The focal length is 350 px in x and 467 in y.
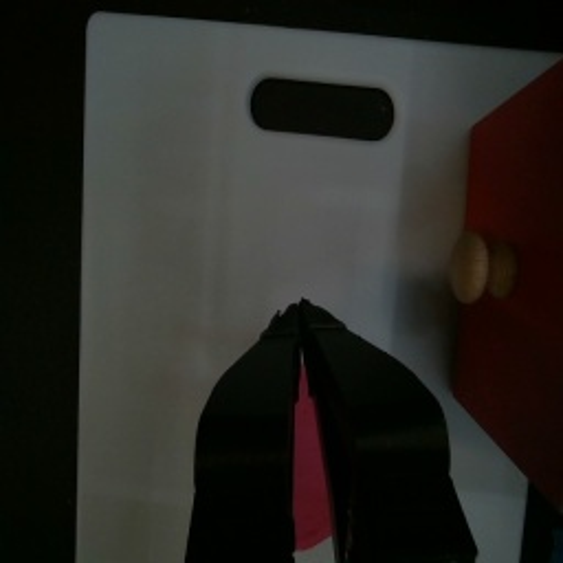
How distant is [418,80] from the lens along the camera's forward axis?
187 millimetres

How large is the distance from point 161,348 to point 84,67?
129 millimetres

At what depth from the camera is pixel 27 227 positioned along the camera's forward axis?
20.1cm

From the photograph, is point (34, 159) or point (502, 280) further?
point (34, 159)

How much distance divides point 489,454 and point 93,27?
0.950 feet

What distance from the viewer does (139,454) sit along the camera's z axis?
8.00 inches

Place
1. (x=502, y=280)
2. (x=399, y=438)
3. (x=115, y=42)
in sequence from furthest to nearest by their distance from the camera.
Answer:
(x=115, y=42)
(x=502, y=280)
(x=399, y=438)

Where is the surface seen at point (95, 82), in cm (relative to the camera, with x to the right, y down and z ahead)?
(-10.5, -8.5, 19.4)

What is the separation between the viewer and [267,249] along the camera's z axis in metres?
0.19

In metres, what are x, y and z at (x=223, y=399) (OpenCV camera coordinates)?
(-0.013, 0.020, 0.079)

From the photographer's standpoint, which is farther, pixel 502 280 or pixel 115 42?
pixel 115 42

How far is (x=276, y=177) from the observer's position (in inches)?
7.58

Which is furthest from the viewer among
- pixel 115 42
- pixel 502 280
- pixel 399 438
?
pixel 115 42

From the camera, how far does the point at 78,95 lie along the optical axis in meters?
0.20

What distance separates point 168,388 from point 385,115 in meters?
0.17

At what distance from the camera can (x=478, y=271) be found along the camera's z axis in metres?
0.15

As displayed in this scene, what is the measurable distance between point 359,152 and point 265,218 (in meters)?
0.06

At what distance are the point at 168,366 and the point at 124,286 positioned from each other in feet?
0.14

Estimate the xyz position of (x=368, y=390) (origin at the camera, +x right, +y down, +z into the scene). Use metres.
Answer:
(0.021, 0.019, 0.080)

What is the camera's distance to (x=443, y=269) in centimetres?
19.1

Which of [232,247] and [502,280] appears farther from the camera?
[232,247]

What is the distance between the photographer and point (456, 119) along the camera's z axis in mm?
187

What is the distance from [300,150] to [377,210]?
1.94 inches
